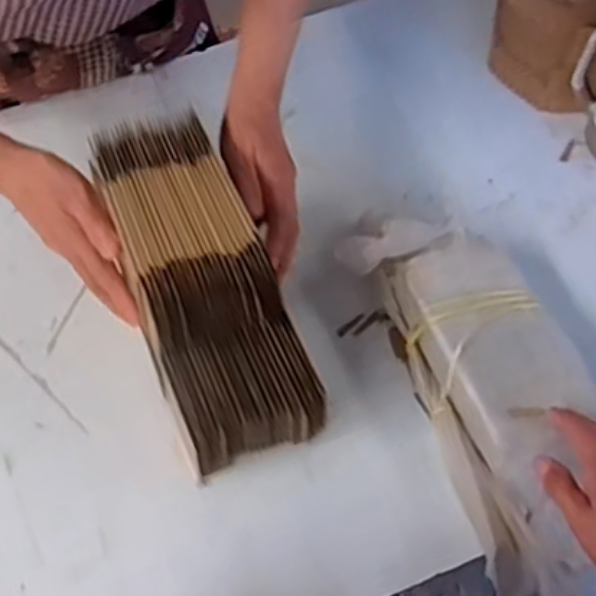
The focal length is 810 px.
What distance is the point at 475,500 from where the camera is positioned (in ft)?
2.264

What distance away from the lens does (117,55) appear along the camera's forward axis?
2.651ft

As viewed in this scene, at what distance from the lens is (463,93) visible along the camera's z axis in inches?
34.63

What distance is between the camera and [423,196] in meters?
0.834

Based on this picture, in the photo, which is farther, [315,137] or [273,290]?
[315,137]

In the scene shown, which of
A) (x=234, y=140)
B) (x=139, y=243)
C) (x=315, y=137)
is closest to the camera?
(x=139, y=243)

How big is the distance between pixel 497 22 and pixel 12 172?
1.799ft

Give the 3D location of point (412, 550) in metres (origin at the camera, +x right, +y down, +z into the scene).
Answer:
(0.099, 0.219, 0.715)

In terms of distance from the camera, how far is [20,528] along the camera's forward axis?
69.8 centimetres

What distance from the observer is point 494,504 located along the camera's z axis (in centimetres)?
68.8

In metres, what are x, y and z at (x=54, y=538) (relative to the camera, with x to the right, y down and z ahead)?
(-0.209, 0.206, 0.696)

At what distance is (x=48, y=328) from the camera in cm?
77.8

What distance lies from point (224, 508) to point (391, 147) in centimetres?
39.8

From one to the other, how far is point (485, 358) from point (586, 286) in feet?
0.527

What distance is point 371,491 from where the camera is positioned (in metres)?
0.736

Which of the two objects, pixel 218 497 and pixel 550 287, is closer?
pixel 218 497

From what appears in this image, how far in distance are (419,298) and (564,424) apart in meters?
0.173

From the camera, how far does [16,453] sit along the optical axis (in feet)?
2.392

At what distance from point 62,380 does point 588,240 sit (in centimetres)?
53.1

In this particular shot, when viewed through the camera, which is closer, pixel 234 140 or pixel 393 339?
pixel 234 140

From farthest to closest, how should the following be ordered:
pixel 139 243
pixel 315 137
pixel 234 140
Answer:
pixel 315 137 → pixel 234 140 → pixel 139 243

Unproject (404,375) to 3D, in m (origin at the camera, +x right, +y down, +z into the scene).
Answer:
(0.099, 0.072, 0.763)

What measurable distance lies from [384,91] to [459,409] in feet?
1.135
